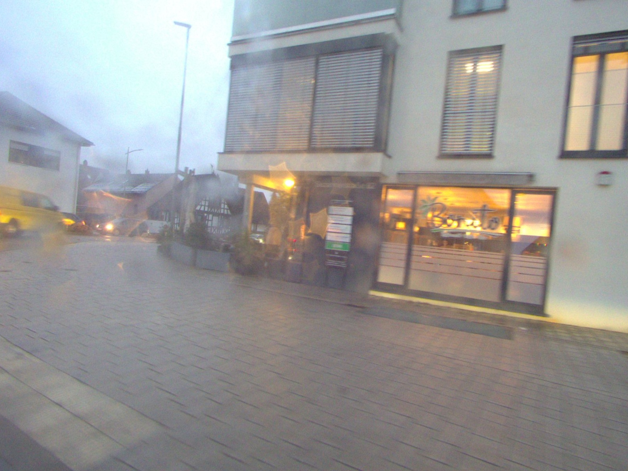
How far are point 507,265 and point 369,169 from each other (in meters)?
3.76

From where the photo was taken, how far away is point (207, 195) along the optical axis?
5225cm

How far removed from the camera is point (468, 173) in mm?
8622

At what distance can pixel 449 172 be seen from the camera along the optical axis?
8.80 m

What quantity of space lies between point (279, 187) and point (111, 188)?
205 ft

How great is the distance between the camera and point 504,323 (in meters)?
7.49

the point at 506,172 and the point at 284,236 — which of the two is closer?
the point at 506,172

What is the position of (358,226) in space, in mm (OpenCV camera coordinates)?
(1160, -233, 10025)

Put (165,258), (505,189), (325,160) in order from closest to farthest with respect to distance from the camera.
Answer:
(505,189)
(325,160)
(165,258)

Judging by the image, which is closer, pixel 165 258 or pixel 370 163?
pixel 370 163

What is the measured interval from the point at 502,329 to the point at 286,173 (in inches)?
256

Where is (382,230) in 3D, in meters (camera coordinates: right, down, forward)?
(1.78, -0.12, 10.01)

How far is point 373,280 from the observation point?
9841 mm

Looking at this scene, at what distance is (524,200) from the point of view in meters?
8.37

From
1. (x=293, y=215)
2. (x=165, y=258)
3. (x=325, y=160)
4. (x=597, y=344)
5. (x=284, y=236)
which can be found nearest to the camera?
(x=597, y=344)

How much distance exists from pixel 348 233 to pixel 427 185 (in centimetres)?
229

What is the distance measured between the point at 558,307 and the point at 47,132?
39.0m

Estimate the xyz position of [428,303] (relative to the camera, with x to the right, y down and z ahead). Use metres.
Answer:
(2.71, 1.57, 9.06)

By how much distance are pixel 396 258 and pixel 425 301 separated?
127cm

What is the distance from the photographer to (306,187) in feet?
34.4

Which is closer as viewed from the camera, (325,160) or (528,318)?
(528,318)

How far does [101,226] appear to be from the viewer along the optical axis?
3095cm

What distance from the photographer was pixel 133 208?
6036 centimetres
